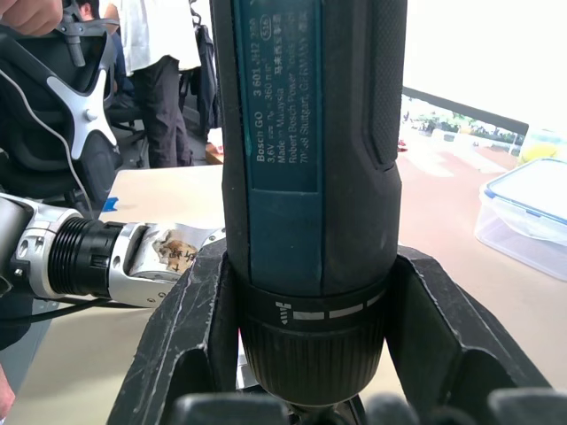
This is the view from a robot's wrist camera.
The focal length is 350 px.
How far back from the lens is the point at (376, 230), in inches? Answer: About 2.7 inches from the camera.
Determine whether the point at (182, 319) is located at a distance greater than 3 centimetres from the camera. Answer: Yes.
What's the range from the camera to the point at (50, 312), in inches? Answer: That's 11.1 inches.
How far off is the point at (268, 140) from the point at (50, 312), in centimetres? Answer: Best guess: 30.6 centimetres.
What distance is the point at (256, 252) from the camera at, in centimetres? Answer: It's roughly 7.0 centimetres from the lens.
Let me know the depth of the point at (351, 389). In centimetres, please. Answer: Roughly 8.3 centimetres.
